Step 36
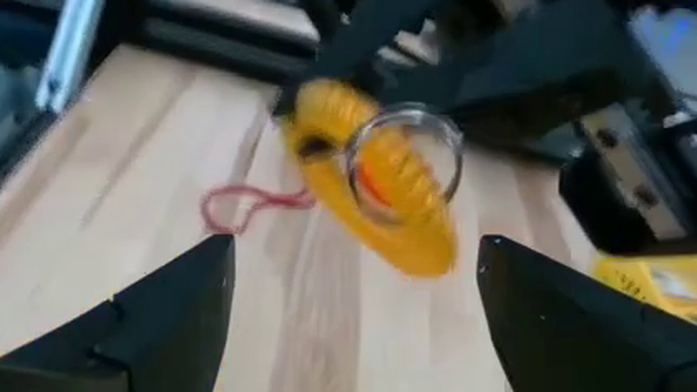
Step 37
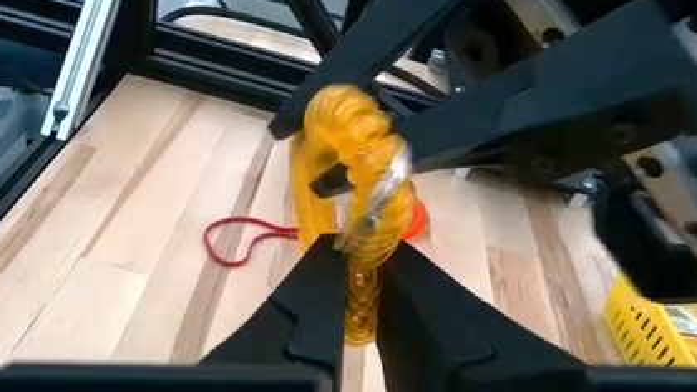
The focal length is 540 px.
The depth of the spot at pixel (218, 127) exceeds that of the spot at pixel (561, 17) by 30.1 cm.
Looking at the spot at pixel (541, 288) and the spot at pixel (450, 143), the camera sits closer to the spot at pixel (450, 143).
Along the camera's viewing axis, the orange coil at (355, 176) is 9.3 cm out.
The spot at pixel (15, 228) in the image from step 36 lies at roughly 29.8 cm from the camera.
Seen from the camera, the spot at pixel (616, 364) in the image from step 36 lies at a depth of 6.9 cm.
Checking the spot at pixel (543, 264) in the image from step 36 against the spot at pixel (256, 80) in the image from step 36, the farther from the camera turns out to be the spot at pixel (256, 80) in the image from step 36.
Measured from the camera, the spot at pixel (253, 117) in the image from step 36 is 43.4 cm away.
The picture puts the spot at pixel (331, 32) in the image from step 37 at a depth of 42.8 cm.
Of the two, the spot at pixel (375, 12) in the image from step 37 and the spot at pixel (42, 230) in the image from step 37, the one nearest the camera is the spot at pixel (375, 12) in the image from step 37.
